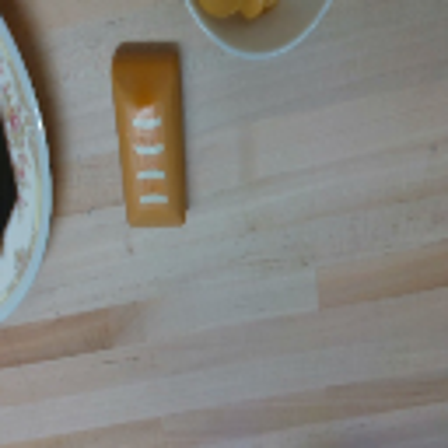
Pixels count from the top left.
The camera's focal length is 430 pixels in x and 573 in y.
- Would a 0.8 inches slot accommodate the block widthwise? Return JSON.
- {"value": false}
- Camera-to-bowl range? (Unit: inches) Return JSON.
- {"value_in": 10.9}
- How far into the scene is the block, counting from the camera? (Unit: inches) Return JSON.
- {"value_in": 12.5}
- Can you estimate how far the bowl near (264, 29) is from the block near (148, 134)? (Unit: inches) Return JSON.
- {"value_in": 3.9}
